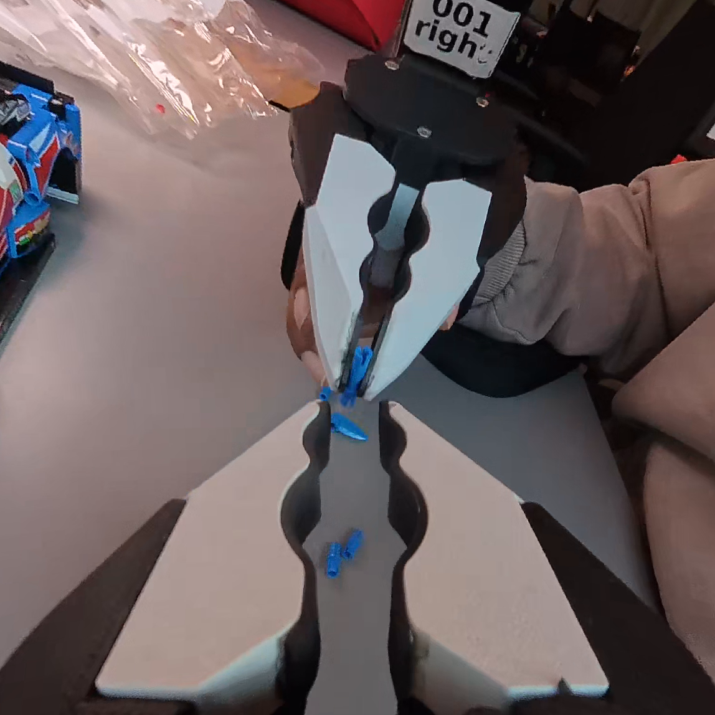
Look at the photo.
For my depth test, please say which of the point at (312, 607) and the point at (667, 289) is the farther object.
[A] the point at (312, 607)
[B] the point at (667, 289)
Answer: B
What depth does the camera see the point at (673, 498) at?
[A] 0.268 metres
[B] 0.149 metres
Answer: A
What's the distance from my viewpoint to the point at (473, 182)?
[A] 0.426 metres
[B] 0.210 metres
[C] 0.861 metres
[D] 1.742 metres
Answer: B
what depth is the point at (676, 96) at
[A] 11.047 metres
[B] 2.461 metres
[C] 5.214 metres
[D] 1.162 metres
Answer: D
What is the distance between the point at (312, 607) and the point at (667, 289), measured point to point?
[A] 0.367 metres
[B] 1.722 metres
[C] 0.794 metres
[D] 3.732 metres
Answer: A
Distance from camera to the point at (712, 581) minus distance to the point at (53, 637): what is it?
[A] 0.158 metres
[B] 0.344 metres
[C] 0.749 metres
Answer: A
